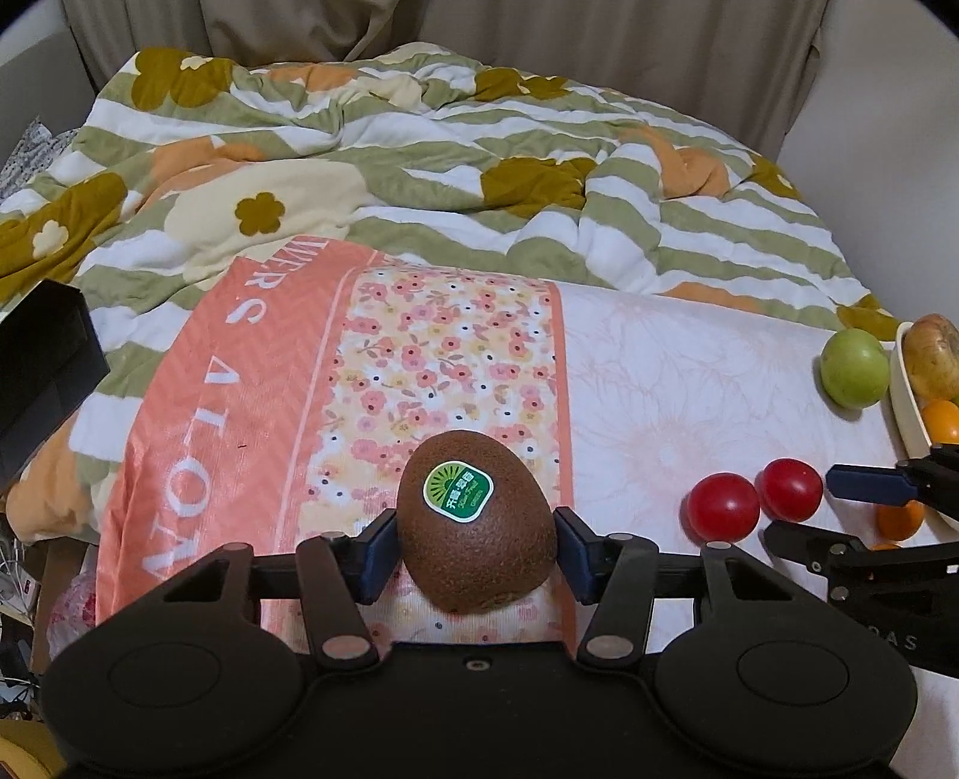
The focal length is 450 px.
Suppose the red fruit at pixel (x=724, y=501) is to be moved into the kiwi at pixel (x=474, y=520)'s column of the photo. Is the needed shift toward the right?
no
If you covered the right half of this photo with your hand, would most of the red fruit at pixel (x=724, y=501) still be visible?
no
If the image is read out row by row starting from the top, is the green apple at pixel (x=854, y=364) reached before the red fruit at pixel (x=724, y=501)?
yes
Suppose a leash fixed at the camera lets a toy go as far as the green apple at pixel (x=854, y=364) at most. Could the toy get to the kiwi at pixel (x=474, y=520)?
yes
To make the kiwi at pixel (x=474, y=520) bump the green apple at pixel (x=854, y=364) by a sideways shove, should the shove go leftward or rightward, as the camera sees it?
rightward
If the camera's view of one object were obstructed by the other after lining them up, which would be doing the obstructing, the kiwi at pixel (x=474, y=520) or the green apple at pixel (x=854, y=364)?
the kiwi
